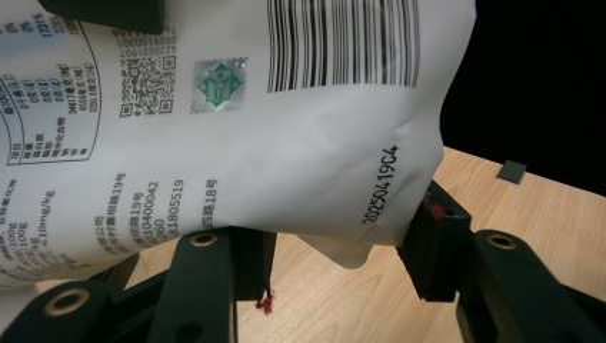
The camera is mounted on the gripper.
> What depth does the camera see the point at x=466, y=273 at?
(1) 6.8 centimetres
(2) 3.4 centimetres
1
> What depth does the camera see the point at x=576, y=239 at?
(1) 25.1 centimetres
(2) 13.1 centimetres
1
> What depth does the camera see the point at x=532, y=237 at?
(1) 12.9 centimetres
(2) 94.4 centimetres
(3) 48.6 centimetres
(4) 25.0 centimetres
4
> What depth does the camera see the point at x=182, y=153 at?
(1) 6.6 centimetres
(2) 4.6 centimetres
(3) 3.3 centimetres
1
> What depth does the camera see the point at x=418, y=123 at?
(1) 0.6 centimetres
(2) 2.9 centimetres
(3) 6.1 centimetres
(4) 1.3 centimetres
3
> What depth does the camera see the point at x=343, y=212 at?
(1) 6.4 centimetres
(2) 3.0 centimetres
1
